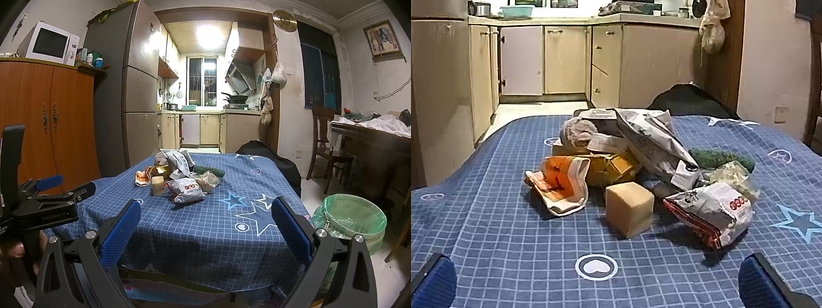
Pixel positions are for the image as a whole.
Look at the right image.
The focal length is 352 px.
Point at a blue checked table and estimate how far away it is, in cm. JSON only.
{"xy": [540, 304], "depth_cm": 24.7}
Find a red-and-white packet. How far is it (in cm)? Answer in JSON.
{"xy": [709, 213], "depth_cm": 31.6}
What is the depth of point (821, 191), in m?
0.42
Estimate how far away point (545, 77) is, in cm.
328.2
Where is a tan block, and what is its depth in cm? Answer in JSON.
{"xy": [629, 208], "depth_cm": 34.1}
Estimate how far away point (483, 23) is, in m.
2.04
